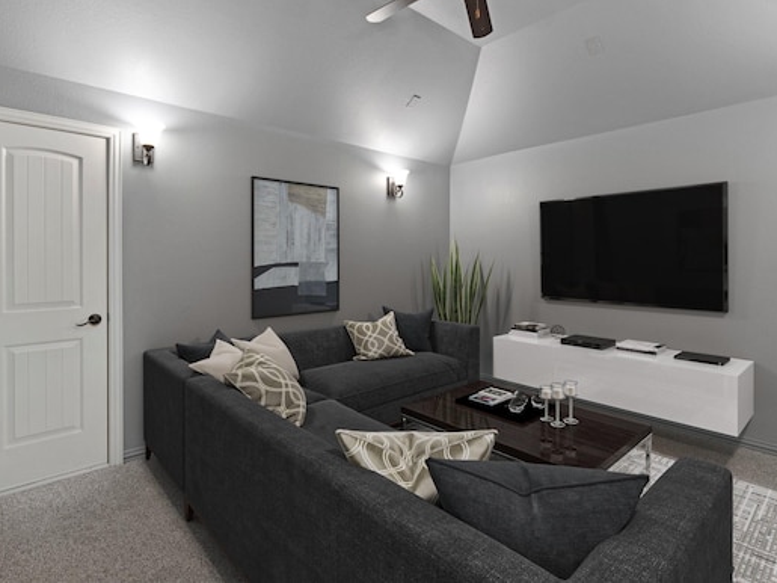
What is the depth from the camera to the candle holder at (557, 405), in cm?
245.4
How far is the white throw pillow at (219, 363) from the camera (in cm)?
258.2
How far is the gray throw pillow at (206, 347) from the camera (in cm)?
288.1
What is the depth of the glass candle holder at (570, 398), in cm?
245.2
